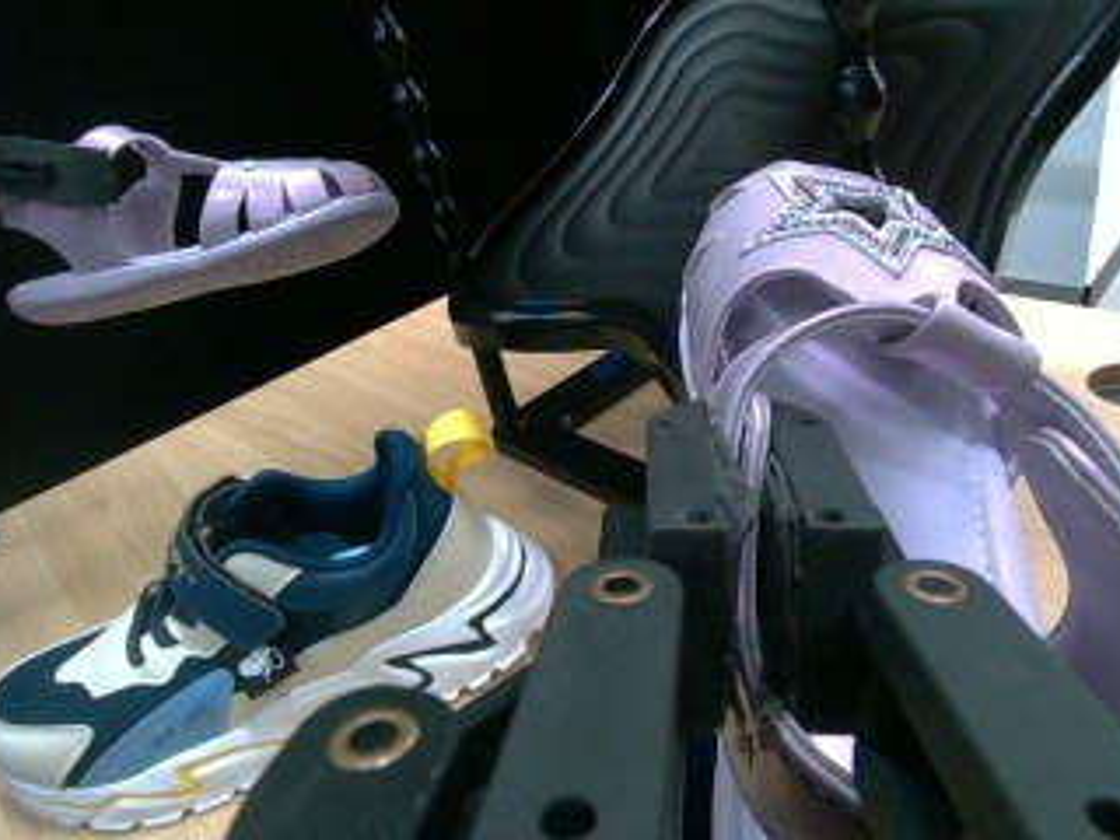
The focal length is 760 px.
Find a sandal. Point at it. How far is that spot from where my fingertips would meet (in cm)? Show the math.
Where the fingertips would meet: at (726, 463), depth ≈ 11.2 cm
Sandal: at (295, 215), depth ≈ 33.7 cm
Forward = object depth - fingertip depth = 33.7 - 11.2 = 22.5 cm
Right of the fingertips ≈ -17.4 cm
Down from the fingertips ≈ -9.7 cm
Distance = sqrt(forward^2 + right^2 + down^2) = sqrt(22.5^2 + (-17.4)^2 + (-9.7)^2) = 30.1 cm
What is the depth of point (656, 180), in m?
0.403
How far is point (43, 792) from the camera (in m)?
0.282
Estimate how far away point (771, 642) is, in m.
0.083
